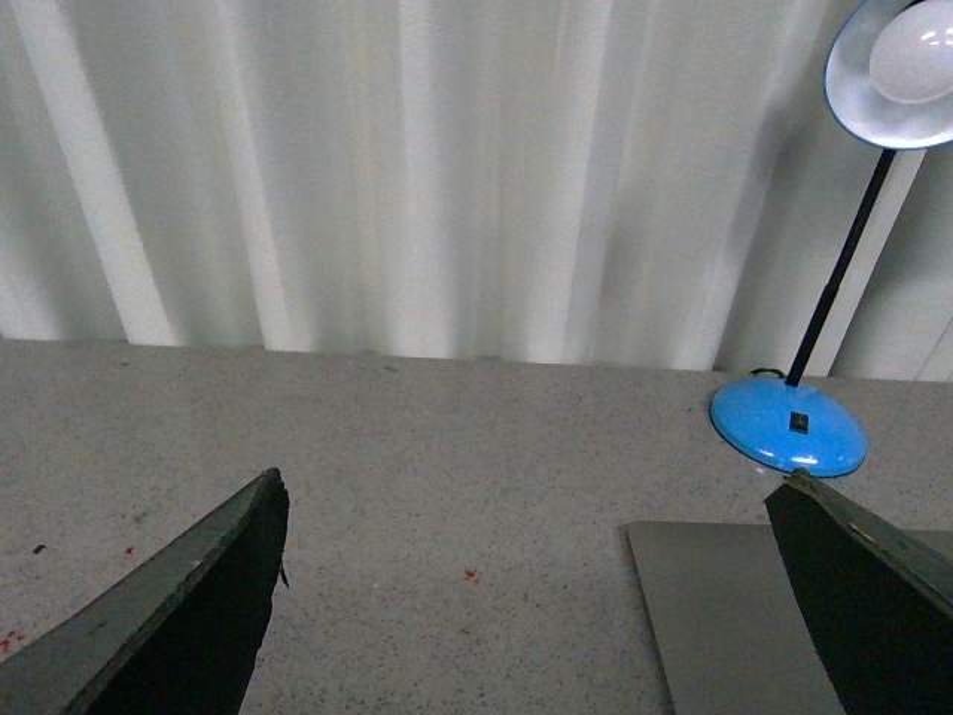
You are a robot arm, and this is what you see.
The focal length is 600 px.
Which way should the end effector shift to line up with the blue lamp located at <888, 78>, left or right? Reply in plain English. Horizontally, the blue lamp located at <888, 78> is offset from the gripper to the right.
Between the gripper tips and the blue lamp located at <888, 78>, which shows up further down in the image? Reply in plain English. The gripper tips are further down in the image.
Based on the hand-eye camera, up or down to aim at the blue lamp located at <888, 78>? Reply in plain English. Judging by the wrist camera, the tool tip reaches alignment with the blue lamp located at <888, 78> by moving up.
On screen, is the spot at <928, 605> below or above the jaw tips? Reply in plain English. In the shot, the spot at <928, 605> is below the jaw tips.
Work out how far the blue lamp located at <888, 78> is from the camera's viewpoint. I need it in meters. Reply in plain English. The blue lamp located at <888, 78> lies at roughly 0.381m from the camera.
